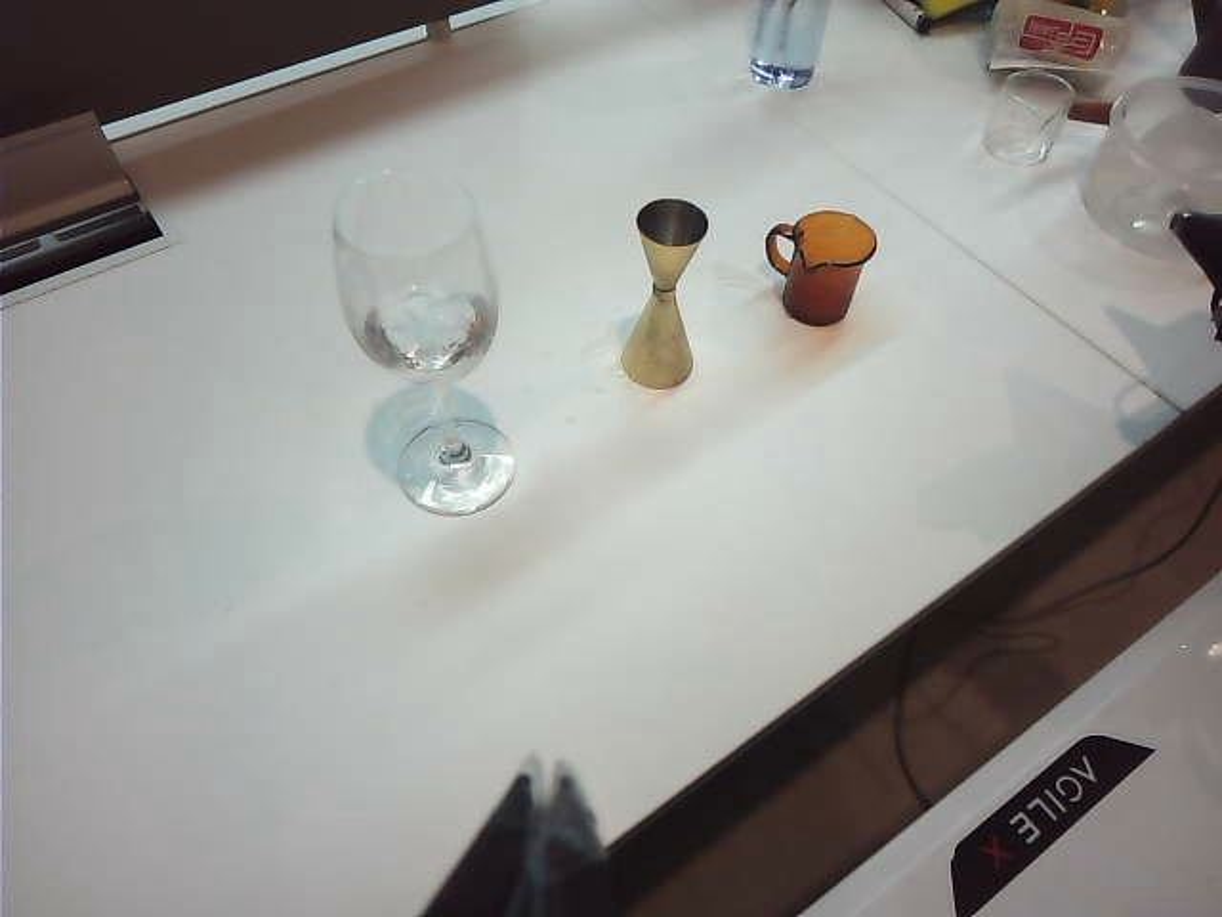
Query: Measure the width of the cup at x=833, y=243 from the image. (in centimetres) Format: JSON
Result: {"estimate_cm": 6.4}
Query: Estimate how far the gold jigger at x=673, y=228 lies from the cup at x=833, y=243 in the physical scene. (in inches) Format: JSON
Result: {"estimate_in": 5.9}
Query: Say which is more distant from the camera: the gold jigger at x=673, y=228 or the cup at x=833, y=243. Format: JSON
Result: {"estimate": "cup"}
